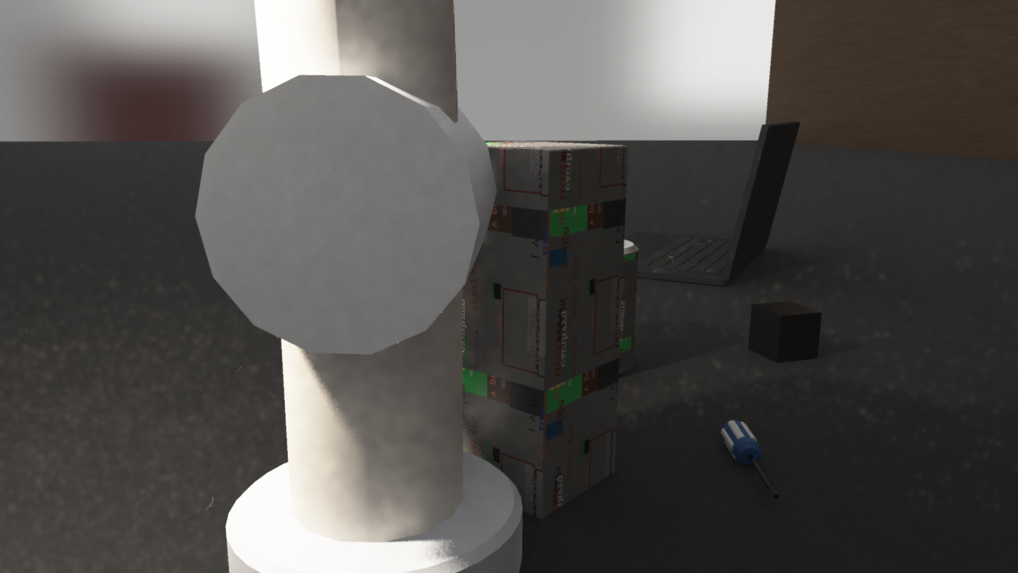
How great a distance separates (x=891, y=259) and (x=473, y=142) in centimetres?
103.4

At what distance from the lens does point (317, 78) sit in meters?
0.286

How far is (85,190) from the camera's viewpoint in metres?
2.030

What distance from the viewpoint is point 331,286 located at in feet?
0.996

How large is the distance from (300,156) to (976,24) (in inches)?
172.37

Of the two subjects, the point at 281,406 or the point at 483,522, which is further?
the point at 281,406

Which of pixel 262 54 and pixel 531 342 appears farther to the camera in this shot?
pixel 531 342

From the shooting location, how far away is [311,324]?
30.7 centimetres

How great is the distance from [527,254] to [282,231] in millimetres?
146

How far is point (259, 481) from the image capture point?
403 millimetres

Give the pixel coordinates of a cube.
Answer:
(784,331)

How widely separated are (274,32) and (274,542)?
0.215 meters

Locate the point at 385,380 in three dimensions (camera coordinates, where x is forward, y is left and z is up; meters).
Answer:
(0.332, 0.052, -0.040)

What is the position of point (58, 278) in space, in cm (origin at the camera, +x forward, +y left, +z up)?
(101.5, 57.9, 1.0)

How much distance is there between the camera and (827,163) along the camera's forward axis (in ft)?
10.810

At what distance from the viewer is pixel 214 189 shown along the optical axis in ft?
0.974

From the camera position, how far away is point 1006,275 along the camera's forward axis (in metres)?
1.094

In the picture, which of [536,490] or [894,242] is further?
[894,242]

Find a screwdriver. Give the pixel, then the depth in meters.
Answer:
[745,449], 0.497 meters
